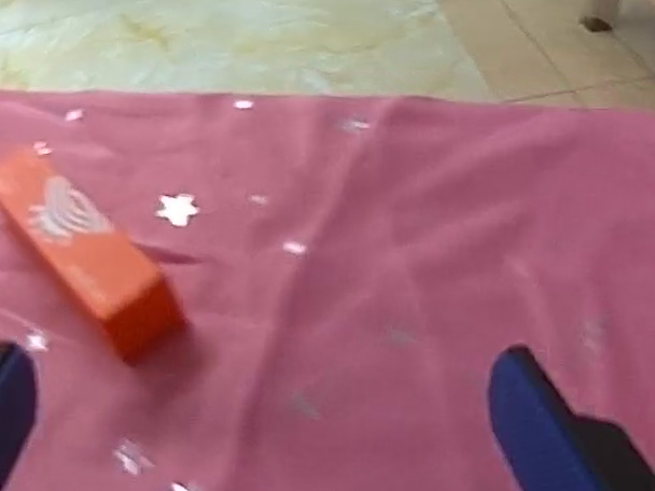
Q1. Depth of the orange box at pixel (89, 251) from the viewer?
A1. It's about 194 millimetres away.

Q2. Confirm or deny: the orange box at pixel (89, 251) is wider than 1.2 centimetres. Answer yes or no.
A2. Yes

